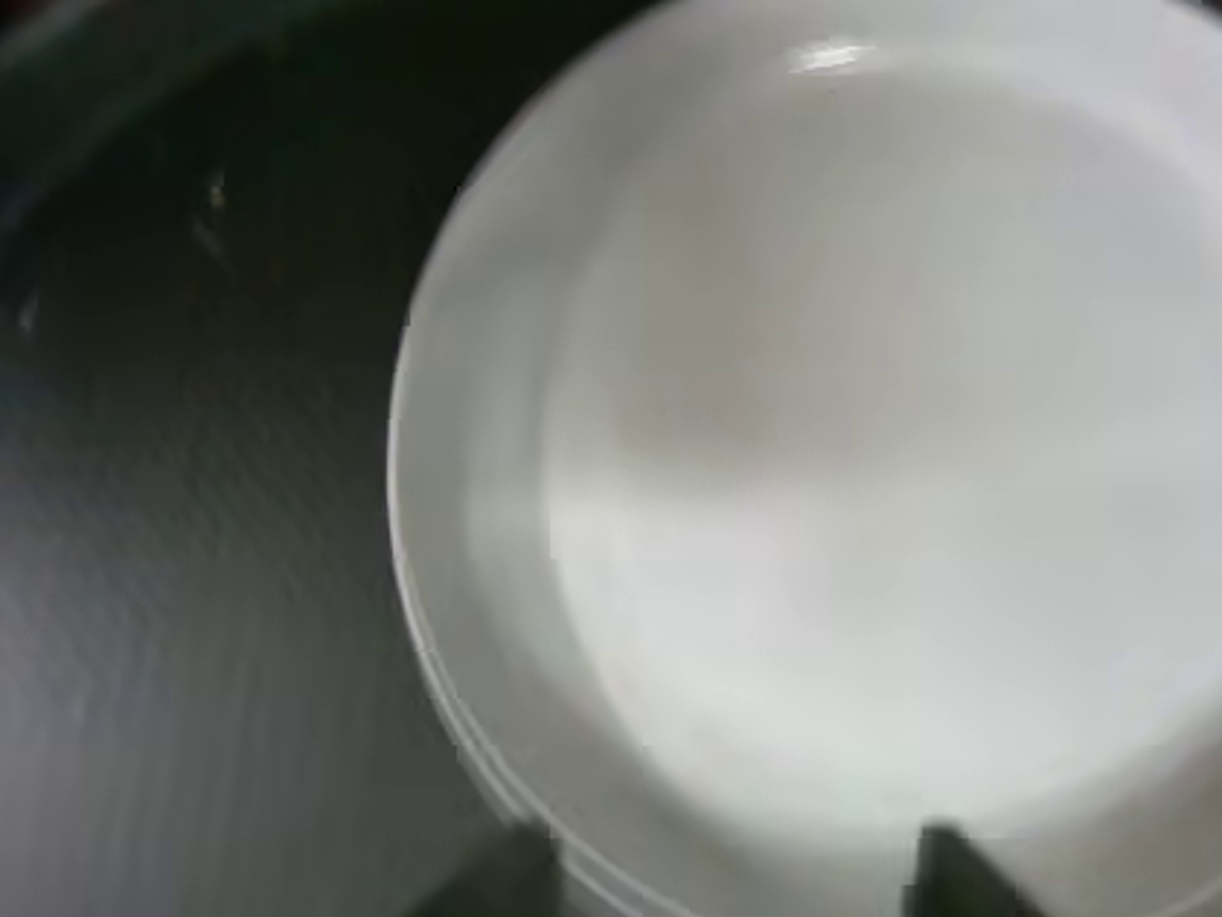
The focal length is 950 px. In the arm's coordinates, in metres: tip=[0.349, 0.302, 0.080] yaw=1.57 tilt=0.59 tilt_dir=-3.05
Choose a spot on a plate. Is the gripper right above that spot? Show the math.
Plate: at (973, 464)
Spot straight below the gripper: (755, 779)
Gap right in the picture ≈ 0.041 m
Gap up in the picture ≈ 0.059 m
Picture right, in the arm's axes = (cos(yaw), sin(yaw)) = (cos(1.57), sin(1.57)) = (0.001, 1.000)
Picture up, in the arm's axes = (-sin(yaw), cos(yaw)) = (-1.000, 0.001)
Move = gap right · picture right + gap up · picture up = 0.041 · (0.001, 1.000) + 0.059 · (-1.000, 0.001) = (-0.059, 0.041) m
Goal = tip + move = (0.349, 0.302) + (-0.059, 0.041) = (0.290, 0.343) m
Distance to move = √((-0.059)² + 0.041²) = 0.072 m
Lined up (within 0.02 m)? 0.072 ≥ 0.02, so no
